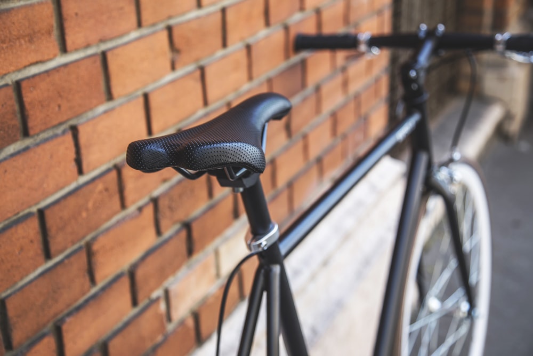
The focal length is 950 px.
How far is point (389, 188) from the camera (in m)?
2.464
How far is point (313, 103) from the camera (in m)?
2.077
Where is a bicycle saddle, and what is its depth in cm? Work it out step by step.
Location: (213, 139)
Opposite edges: (130, 166), (289, 110)
Apparent size = sqrt((289 - 130)^2 + (166 - 110)^2) = 169 px
Physical size: about 21.6 cm
Distance = focal length * physical size / apparent size = 950 * 21.6 / 169 = 121.4 cm
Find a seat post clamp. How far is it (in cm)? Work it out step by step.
Location: (263, 239)
Opposite edges: (248, 246), (279, 231)
Apparent size = sqrt((279 - 248)^2 + (246 - 231)^2) = 34 px
Physical size: about 5.1 cm
Distance = focal length * physical size / apparent size = 950 * 5.1 / 34 = 142.5 cm
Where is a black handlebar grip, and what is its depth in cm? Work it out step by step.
Location: (325, 41)
Opposite edges: (294, 42), (356, 41)
Apparent size = sqrt((356 - 294)^2 + (42 - 41)^2) = 62 px
Physical size: about 12.4 cm
Distance = focal length * physical size / apparent size = 950 * 12.4 / 62 = 190.0 cm
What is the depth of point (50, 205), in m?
1.400
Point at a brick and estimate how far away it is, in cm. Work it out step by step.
Location: (47, 296)
Opposite edges: (10, 330), (85, 260)
Apparent size = sqrt((85 - 10)^2 + (330 - 260)^2) = 103 px
Physical size: about 15.3 cm
Distance = focal length * physical size / apparent size = 950 * 15.3 / 103 = 141.1 cm
